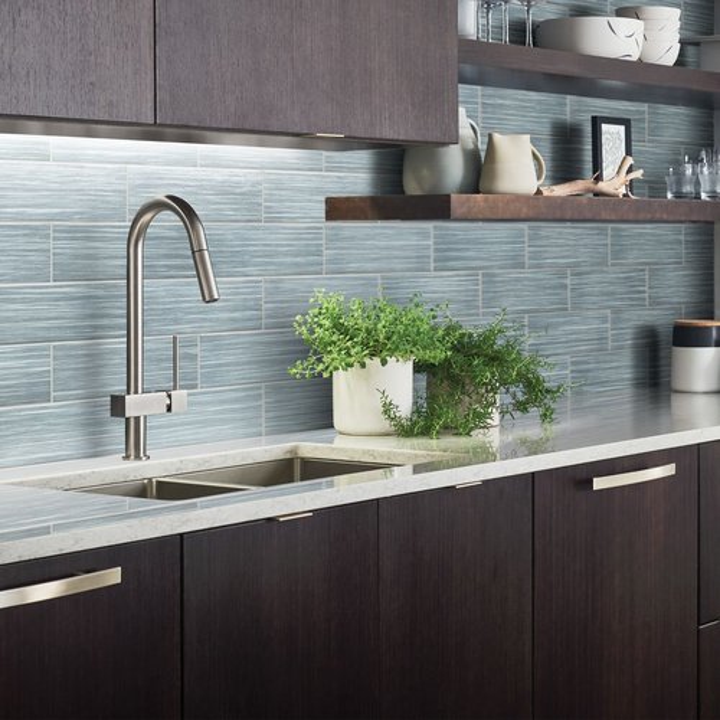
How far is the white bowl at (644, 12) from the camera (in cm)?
410.5
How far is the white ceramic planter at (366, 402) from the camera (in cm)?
333.4
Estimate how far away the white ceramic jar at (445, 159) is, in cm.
358.8
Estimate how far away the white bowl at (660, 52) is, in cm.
411.3
